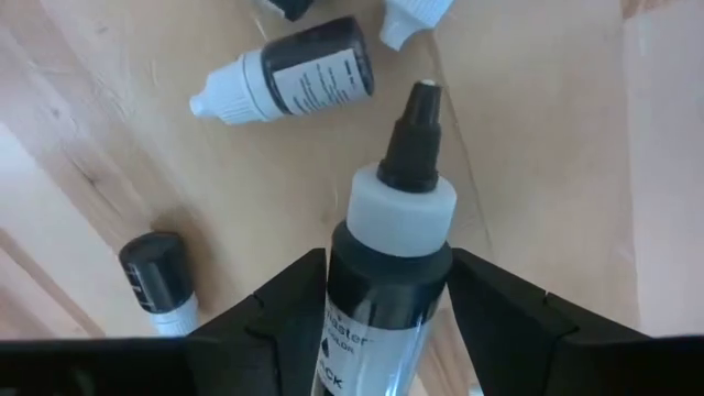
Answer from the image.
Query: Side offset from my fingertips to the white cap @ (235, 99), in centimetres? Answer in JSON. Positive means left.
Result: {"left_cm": 3.9}
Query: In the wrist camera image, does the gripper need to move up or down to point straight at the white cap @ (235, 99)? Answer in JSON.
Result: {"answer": "up"}
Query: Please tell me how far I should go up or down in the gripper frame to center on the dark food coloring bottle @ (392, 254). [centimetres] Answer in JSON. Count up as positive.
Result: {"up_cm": 1.4}
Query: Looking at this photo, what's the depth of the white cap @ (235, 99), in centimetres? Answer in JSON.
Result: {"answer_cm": 8.8}
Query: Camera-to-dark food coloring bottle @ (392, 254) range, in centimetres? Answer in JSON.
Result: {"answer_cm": 8.5}
